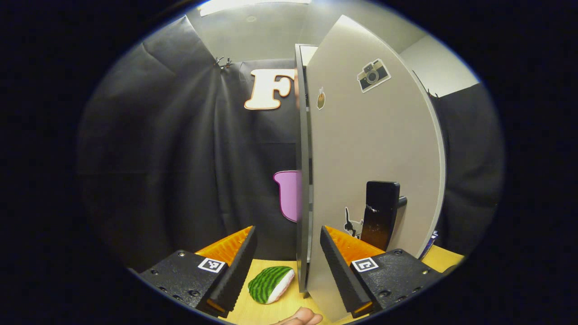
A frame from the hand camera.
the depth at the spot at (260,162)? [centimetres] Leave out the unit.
65.3

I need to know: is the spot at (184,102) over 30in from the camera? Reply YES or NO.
NO

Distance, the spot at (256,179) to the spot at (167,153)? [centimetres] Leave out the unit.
41.0

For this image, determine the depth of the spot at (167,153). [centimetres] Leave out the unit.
34.0

